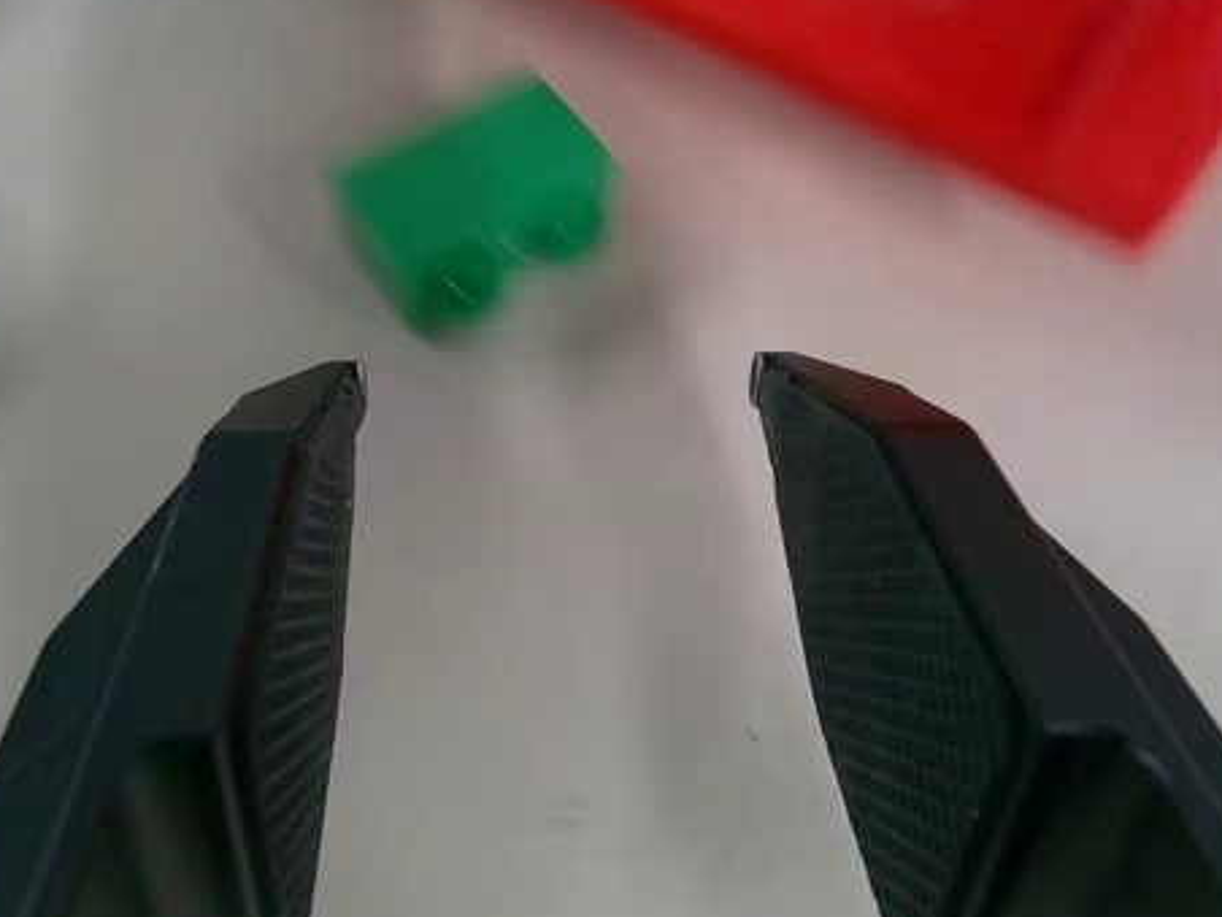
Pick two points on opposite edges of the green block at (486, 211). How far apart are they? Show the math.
Actual span ≈ 1.9 cm
Opposite edges: (441, 121), (516, 268)
Span in pixels = √((516 − 441)² + (268 − 121)²) = 165 px
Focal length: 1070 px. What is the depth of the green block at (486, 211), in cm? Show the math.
Distance = focal length × actual span ÷ span in pixels = 1070 × 1.9 ÷ 165 = 12.3 cm
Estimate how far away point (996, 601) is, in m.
0.062
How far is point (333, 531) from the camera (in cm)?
8.2
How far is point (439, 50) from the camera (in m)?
0.140
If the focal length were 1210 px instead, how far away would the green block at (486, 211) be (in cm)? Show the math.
Distance = focal length × actual span ÷ span in pixels = 1210 × 1.9 ÷ 165 = 13.9 cm
